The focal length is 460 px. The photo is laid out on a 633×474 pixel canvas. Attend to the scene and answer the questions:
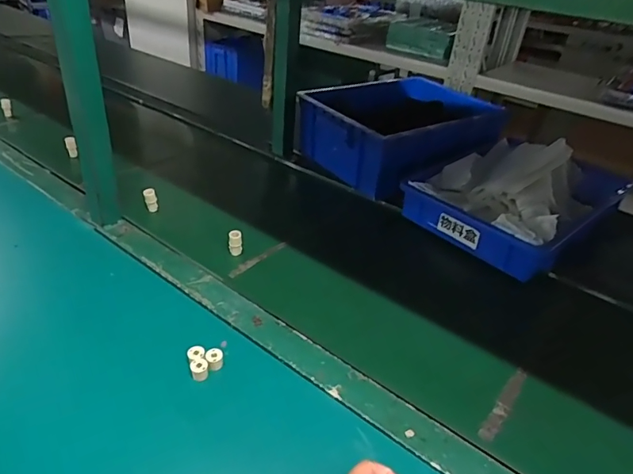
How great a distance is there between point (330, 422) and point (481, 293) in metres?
0.456

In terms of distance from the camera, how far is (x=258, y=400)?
0.530 meters

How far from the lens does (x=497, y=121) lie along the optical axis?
985 millimetres

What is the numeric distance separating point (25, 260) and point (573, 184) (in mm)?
1010

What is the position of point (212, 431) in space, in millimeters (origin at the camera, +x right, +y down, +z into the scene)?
(-112, 211, 498)

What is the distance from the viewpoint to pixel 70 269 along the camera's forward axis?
683mm

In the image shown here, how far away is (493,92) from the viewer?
89.89 inches

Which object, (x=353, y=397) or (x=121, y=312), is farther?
(x=121, y=312)

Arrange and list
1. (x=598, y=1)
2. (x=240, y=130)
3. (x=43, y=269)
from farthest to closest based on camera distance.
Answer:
(x=240, y=130)
(x=43, y=269)
(x=598, y=1)

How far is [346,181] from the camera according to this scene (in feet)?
3.191

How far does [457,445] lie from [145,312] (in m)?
0.428

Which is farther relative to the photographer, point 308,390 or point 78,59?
point 78,59

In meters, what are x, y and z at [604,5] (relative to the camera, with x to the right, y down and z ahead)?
(0.180, -0.146, 0.288)

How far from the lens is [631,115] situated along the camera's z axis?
1.799 meters

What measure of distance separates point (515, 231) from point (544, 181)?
221mm

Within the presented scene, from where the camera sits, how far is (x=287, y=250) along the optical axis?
0.763 meters

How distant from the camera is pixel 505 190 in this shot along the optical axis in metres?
0.822

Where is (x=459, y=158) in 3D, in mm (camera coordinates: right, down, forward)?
(293, -161, 938)

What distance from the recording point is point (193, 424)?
0.504m

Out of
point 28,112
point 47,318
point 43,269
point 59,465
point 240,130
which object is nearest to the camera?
point 59,465

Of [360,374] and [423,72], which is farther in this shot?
[423,72]

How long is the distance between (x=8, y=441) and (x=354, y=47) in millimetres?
2370

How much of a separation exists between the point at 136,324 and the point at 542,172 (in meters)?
0.762
